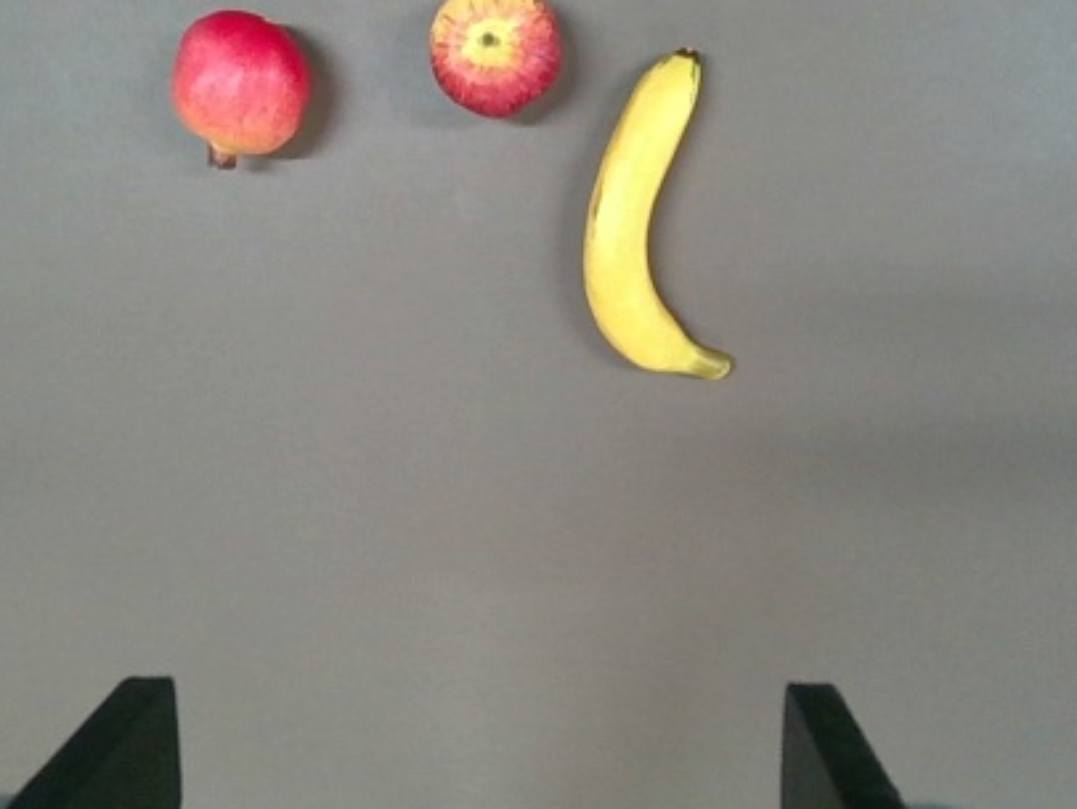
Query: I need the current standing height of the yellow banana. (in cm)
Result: I'd say 4.0 cm.
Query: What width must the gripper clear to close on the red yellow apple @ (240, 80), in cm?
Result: I'd say 7.4 cm.
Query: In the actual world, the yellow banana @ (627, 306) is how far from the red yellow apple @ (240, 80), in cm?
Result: About 24.8 cm.
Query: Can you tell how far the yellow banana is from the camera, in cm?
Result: Depth: 59.6 cm.
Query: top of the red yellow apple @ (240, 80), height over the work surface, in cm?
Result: It reaches 6.8 cm.
